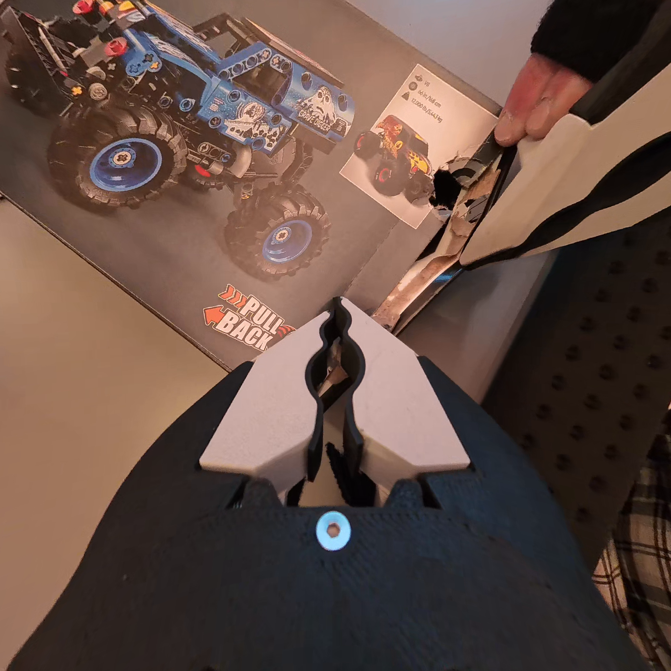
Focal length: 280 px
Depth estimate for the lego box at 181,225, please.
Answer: The distance between the lens and the lego box at 181,225 is 5.6 inches.
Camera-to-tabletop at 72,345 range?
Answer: The tabletop at 72,345 appears at a camera distance of 8.1 inches.
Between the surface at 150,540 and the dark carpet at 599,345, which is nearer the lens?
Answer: Between the dark carpet at 599,345 and the surface at 150,540, the one closer to the camera is the surface at 150,540.
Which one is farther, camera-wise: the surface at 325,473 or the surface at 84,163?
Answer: Comparing the surface at 84,163 and the surface at 325,473, the more distant object is the surface at 325,473.
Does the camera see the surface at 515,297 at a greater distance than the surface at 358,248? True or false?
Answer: true
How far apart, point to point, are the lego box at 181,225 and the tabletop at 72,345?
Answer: Going straight from the lego box at 181,225 to the tabletop at 72,345 covers 5.7 inches.
